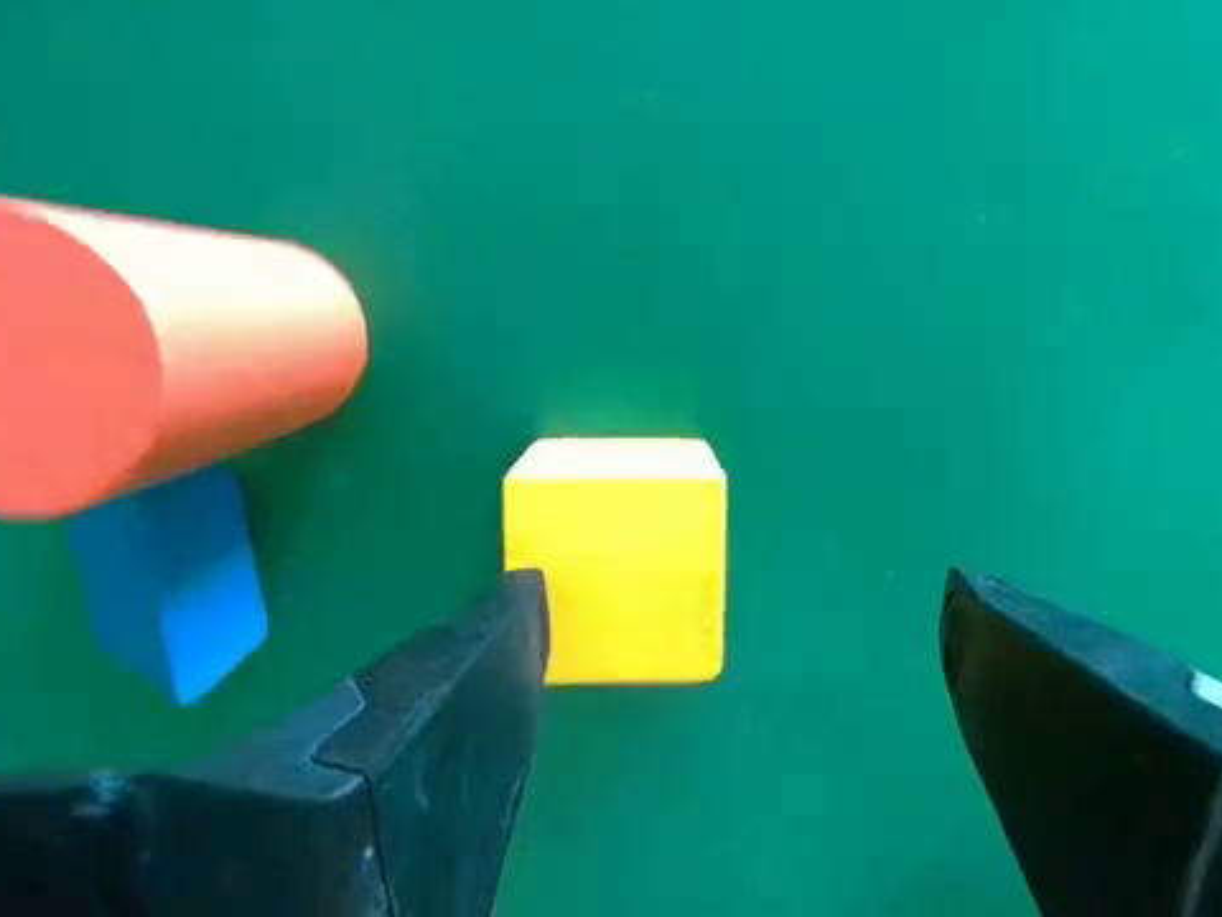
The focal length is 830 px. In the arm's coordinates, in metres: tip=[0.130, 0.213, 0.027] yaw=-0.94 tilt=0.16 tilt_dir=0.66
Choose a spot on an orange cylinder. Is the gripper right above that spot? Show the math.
Orange cylinder: pixel (100, 357)
Spot straight below the gripper: (741, 535)
Offset right in the picture ≈ -0.063 m
Offset up in the picture ≈ 0.035 m
Picture right, in the arm's axes = (cos(yaw), sin(yaw)) = (cos(-0.94), sin(-0.94)) = (0.590, -0.808)
Picture up, in the arm's axes = (-sin(yaw), cos(yaw)) = (0.808, 0.590)
Move = offset right × picture right + offset up × picture up = -0.063 × (0.590, -0.808) + 0.035 × (0.808, 0.590) = (-0.009, 0.072) m
Target = tip + move = (0.130, 0.213) + (-0.009, 0.072) = (0.121, 0.285) m
Length of the move = √((-0.009)² + 0.072²) = 0.073 m
Lined up (within 0.02 m)? 0.073 ≥ 0.02, so no
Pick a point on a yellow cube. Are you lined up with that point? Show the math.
Yellow cube: pixel (617, 561)
Spot straight below the gripper: (741, 535)
Offset right in the picture ≈ -0.019 m
Offset up in the picture ≈ 0.005 m (measured parallel to the ground, though from here the point appears below the landing spot)
Picture right, in the arm's axes = (cos(yaw), sin(yaw)) = (cos(-0.94), sin(-0.94)) = (0.590, -0.808)
Picture up, in the arm's axes = (-sin(yaw), cos(yaw)) = (0.808, 0.590)
Move = offset right × picture right + offset up × picture up = -0.019 × (0.590, -0.808) + 0.005 × (0.808, 0.590) = (-0.007, 0.018) m
Target = tip + move = (0.130, 0.213) + (-0.007, 0.018) = (0.123, 0.231) m
Length of the move = √((-0.007)² + 0.018²) = 0.019 m
Lined up (within 0.02 m)? 0.019 < 0.02, so yes
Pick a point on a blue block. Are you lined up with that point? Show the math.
Blue block: pixel (169, 584)
Spot straight below the gripper: (741, 535)
Offset right in the picture ≈ -0.083 m
Offset up in the picture ≈ 0.000 m
Picture right, in the arm's axes = (cos(yaw), sin(yaw)) = (cos(-0.94), sin(-0.94)) = (0.590, -0.808)
Picture up, in the arm's axes = (-sin(yaw), cos(yaw)) = (0.808, 0.590)
Move = offset right × picture right + offset up × picture up = -0.083 × (0.590, -0.808) + 0.000 × (0.808, 0.590) = (-0.049, 0.067) m
Target = tip + move = (0.130, 0.213) + (-0.049, 0.067) = (0.081, 0.280) m
Length of the move = √((-0.049)² + 0.067²) = 0.083 m
Lined up (within 0.02 m)? 0.083 ≥ 0.02, so no
